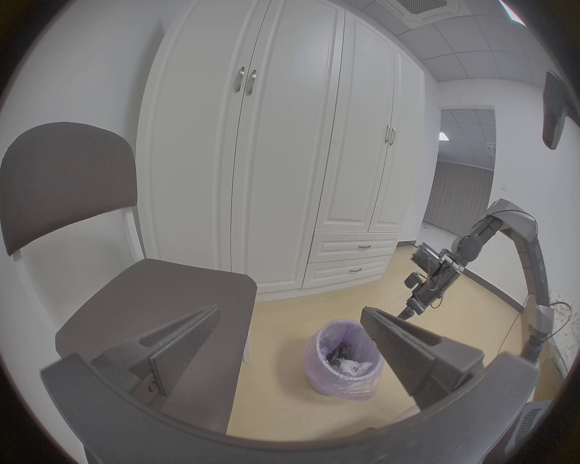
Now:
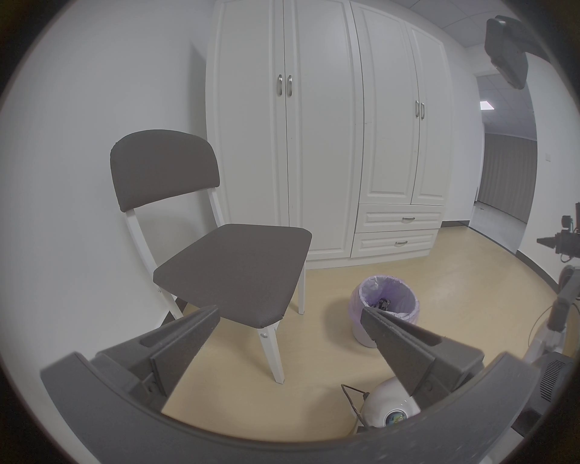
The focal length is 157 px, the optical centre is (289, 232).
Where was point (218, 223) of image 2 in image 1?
[135, 257]
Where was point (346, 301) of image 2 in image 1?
[299, 343]
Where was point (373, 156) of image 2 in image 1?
[335, 179]
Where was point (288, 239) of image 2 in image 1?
[223, 297]
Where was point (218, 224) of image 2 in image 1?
[135, 258]
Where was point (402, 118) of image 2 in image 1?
[370, 142]
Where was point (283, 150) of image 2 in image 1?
[229, 161]
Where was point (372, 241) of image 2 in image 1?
[326, 270]
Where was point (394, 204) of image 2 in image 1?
[351, 232]
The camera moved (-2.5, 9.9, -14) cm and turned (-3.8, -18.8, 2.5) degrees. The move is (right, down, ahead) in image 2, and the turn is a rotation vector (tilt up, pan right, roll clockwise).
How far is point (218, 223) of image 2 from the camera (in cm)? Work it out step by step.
In image 1: (135, 257)
Lens distortion: too large to triangulate
Depth ≈ 62.4 cm
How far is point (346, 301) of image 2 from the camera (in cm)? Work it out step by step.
In image 1: (299, 343)
Lens distortion: too large to triangulate
Depth ≈ 76.3 cm
